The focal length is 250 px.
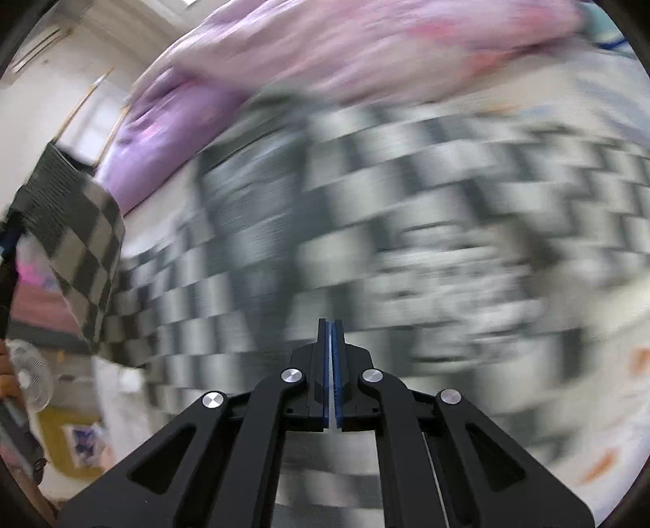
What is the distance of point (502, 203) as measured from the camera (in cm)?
16.8

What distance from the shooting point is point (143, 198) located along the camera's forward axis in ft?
1.785

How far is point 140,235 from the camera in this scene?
0.484 meters

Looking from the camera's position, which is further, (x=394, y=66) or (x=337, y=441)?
(x=394, y=66)

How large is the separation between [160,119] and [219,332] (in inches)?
23.74

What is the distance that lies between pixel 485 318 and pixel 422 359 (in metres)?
0.058

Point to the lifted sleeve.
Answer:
(77, 243)

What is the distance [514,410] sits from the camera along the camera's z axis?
12.8 cm

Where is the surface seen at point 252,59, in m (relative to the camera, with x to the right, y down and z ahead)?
(-0.137, -0.394, 0.341)

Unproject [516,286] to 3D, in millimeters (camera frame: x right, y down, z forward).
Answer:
(146, 14, 152)

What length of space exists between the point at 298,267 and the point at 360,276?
0.210 ft

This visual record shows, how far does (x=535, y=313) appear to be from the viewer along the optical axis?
141 mm

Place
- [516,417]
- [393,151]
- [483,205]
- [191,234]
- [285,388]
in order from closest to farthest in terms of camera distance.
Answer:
1. [285,388]
2. [516,417]
3. [483,205]
4. [393,151]
5. [191,234]

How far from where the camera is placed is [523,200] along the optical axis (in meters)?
0.159

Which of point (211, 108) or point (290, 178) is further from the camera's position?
point (211, 108)

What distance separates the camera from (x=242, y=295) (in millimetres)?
267

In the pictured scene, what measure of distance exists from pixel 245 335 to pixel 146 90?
112.9cm

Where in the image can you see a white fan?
(32, 377)

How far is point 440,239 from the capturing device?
187mm
